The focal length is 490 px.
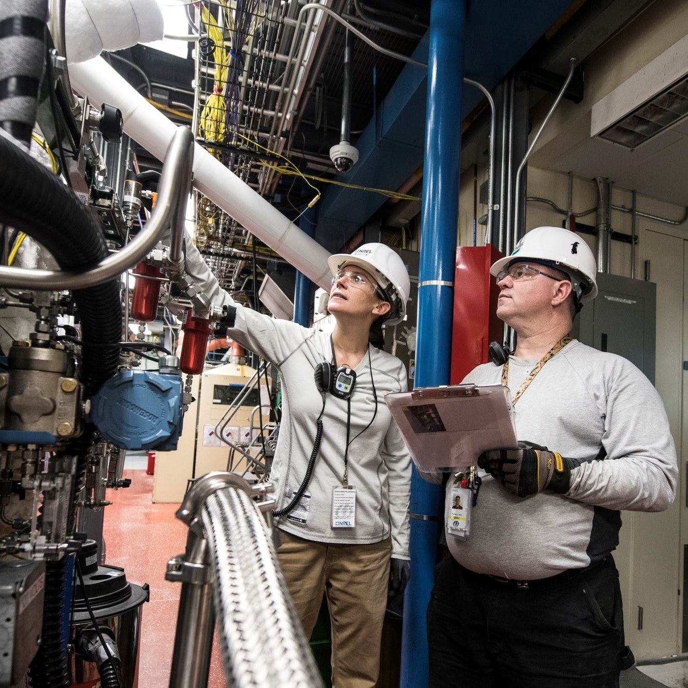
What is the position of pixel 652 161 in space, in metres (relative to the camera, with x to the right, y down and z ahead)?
(1.60, -0.94, 2.55)

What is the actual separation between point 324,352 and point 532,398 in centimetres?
70

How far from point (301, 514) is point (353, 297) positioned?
2.39 ft

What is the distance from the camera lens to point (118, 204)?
3.42ft

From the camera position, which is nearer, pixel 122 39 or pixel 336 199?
pixel 122 39

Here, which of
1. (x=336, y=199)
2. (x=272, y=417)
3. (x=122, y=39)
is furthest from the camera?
(x=272, y=417)

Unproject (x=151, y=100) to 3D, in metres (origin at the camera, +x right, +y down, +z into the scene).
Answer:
(-1.28, -1.62, 3.29)

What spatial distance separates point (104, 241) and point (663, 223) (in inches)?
127

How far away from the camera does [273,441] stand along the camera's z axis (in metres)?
3.05

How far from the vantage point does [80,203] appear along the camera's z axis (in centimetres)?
64

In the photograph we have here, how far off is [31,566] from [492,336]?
1.65 metres

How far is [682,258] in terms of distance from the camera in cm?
301

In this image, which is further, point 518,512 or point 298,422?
point 298,422

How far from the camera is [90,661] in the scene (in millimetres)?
1301

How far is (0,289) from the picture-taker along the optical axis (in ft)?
2.95

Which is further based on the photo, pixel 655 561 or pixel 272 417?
pixel 272 417

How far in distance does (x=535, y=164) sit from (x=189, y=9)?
1.89 m

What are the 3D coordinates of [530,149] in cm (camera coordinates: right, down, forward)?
(78, -81, 207)

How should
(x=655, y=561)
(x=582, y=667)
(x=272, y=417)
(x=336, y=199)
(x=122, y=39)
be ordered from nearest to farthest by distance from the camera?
1. (x=582, y=667)
2. (x=122, y=39)
3. (x=655, y=561)
4. (x=336, y=199)
5. (x=272, y=417)

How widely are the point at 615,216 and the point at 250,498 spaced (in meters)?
2.96

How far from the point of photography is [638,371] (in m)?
1.27

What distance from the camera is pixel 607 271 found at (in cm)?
271

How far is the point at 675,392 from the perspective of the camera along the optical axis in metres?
2.85
